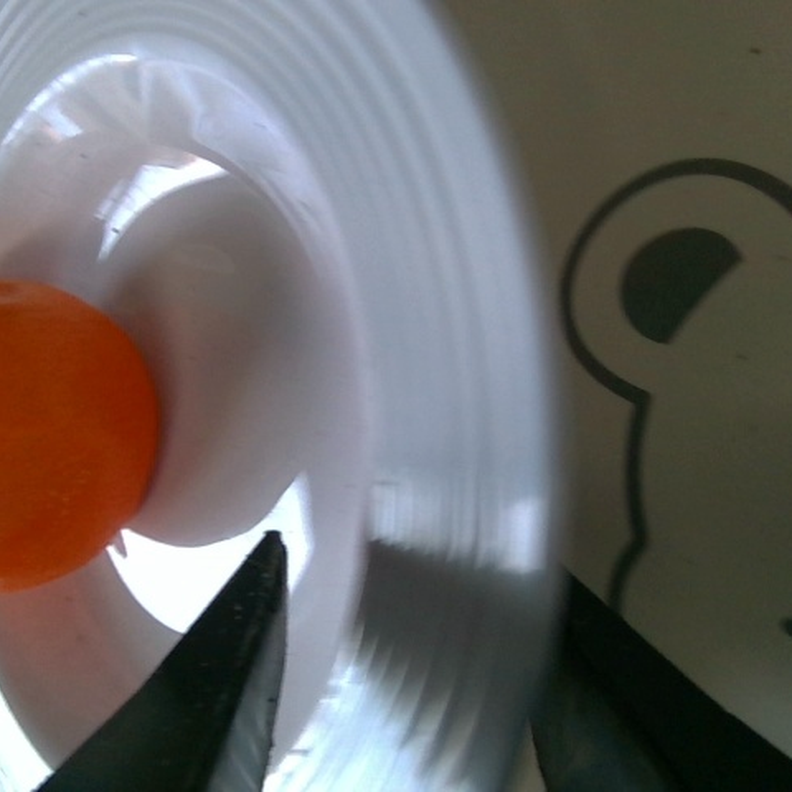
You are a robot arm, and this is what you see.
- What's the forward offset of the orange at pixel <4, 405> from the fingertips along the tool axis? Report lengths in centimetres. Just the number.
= 3.6
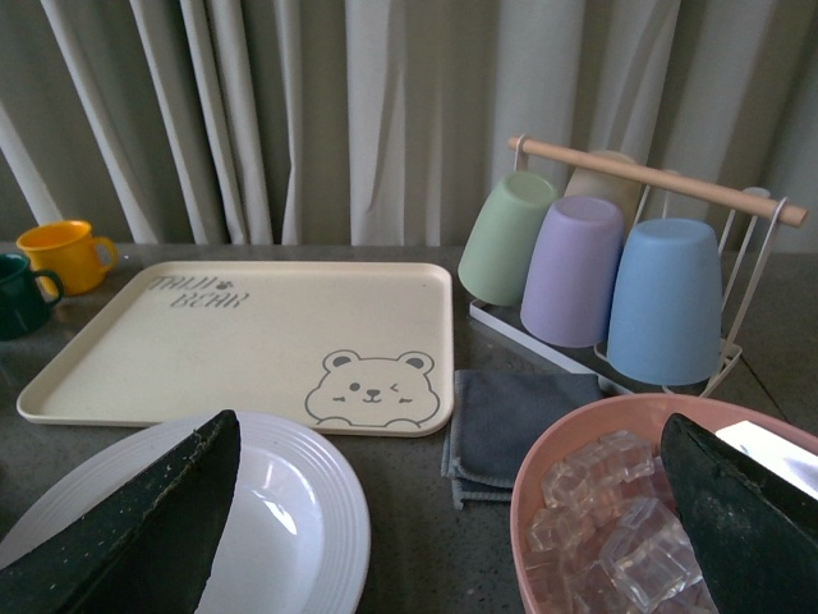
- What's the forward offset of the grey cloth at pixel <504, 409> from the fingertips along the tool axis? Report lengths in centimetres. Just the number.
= 23.7
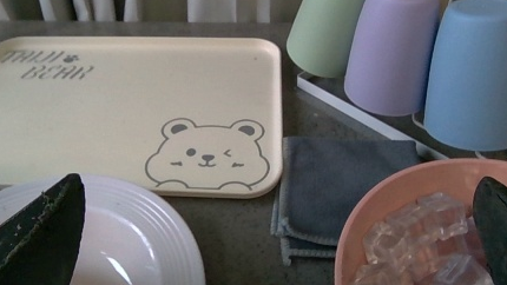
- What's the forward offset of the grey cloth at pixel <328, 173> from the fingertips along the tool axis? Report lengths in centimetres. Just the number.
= 23.7
